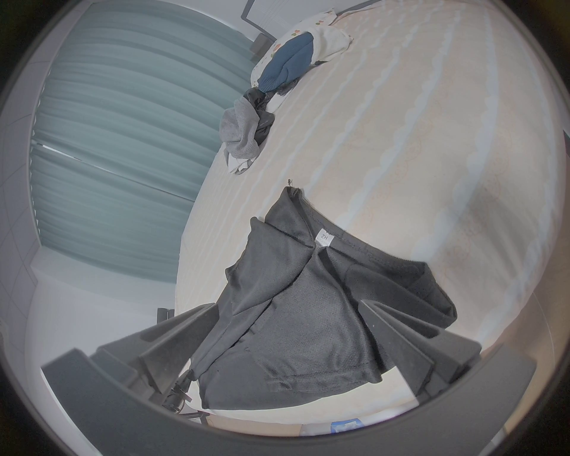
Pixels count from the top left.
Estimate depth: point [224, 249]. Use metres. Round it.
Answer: 0.37 metres.
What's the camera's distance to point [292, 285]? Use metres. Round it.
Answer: 0.16 metres.
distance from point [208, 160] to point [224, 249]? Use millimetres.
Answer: 1383 millimetres.
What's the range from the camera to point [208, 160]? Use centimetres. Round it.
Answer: 137 centimetres.
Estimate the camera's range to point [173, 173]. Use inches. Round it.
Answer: 51 inches.
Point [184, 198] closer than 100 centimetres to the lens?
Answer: No.
